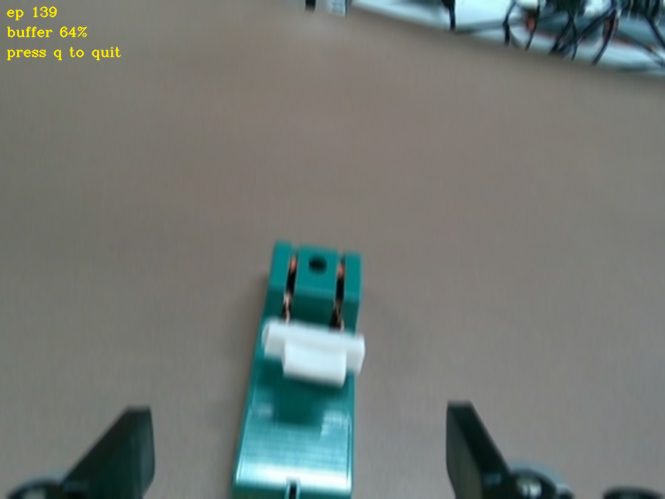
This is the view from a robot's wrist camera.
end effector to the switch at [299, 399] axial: 1.0in
